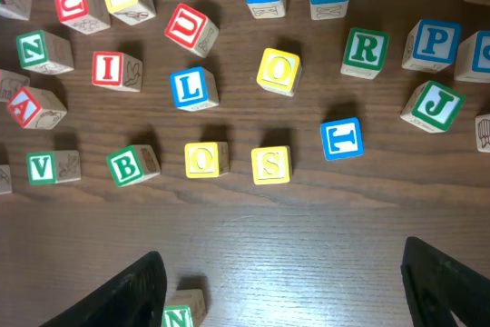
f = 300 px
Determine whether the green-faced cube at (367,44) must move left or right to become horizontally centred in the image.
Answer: left
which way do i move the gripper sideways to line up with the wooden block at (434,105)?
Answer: right
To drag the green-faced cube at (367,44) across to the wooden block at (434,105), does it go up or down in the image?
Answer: down
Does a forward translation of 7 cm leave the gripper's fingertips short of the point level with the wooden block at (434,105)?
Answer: yes
